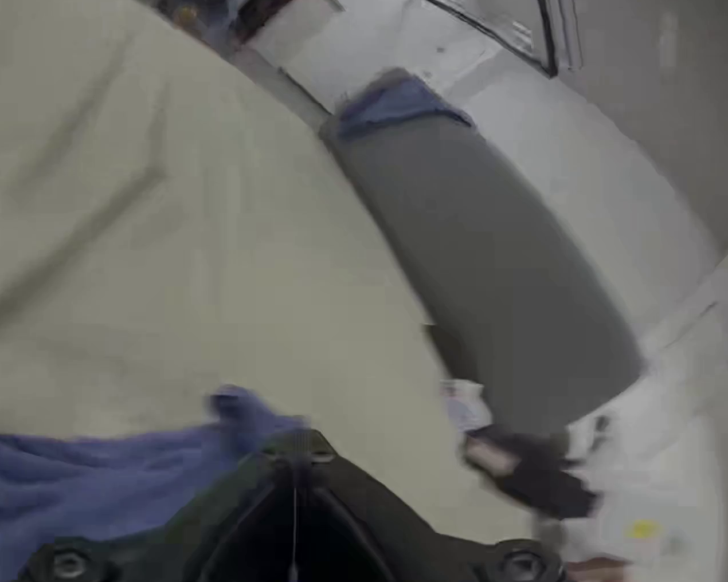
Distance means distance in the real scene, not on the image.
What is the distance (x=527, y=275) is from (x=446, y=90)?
8030 mm

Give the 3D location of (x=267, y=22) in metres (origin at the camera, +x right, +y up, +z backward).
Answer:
(-1.628, 5.477, -4.932)

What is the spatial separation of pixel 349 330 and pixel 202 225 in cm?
28.4

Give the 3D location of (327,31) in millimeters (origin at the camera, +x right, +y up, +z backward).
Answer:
(-488, 5575, -5585)

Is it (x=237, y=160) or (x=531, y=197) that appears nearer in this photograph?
(x=237, y=160)

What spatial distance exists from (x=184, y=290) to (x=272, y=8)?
7.308 meters

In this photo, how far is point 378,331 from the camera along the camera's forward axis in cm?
62.7

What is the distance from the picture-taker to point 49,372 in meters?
0.135

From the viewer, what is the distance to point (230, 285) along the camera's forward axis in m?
0.345

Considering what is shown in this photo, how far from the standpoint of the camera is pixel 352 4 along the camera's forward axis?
17.132 ft

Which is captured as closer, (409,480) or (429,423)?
(409,480)

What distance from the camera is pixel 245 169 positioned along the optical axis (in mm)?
554

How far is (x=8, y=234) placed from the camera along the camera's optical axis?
0.451 ft

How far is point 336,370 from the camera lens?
42.9 cm

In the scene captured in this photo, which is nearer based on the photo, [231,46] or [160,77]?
[160,77]

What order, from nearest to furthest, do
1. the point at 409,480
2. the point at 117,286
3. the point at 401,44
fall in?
the point at 117,286
the point at 409,480
the point at 401,44

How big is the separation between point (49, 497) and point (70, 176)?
0.285 m

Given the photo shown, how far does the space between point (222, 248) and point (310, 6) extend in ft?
24.298

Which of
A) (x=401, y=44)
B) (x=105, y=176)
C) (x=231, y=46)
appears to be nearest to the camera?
(x=105, y=176)

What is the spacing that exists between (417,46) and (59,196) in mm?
8765

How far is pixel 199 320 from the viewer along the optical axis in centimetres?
27.8

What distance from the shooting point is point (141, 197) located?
28.9 cm

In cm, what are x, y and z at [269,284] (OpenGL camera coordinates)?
(-12.2, 0.9, -41.2)
